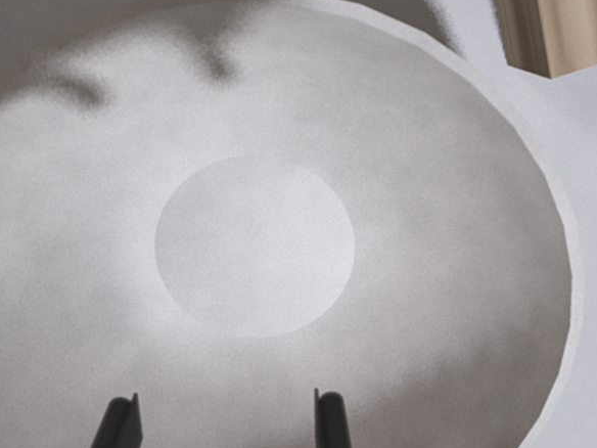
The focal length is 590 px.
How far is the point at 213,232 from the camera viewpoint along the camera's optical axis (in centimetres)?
19.9

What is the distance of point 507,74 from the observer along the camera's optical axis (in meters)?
0.19

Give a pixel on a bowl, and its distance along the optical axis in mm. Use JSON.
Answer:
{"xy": [245, 252], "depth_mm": 202}

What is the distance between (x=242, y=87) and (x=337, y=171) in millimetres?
42

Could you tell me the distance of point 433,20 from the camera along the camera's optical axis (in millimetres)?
180

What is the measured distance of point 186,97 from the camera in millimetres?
170

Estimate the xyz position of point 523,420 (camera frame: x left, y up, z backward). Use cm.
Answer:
(-6.3, -5.5, -16.6)

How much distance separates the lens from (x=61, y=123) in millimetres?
156

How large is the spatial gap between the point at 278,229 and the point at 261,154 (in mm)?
27

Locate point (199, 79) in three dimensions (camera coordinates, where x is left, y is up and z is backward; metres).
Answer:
(0.028, 0.041, -0.164)

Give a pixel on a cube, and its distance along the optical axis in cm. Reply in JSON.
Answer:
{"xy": [573, 2], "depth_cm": 14.9}

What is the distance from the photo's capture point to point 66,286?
0.618 ft

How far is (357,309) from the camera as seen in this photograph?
0.688 feet

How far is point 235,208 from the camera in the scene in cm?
19.6

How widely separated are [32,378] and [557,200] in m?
0.16

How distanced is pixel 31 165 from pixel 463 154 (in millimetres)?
118
